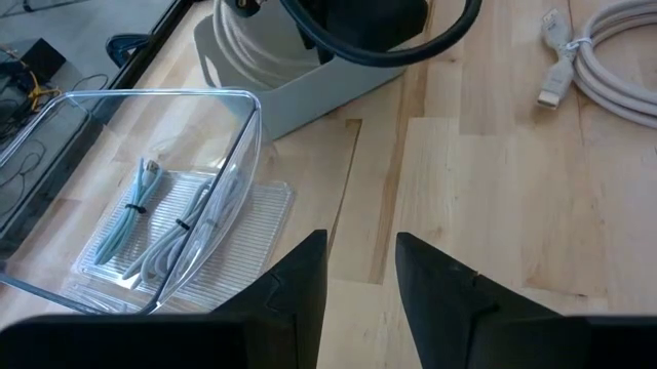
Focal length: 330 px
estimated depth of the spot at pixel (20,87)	2815 millimeters
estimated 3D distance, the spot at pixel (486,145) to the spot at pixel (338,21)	155 millimeters
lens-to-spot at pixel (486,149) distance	269 millimeters
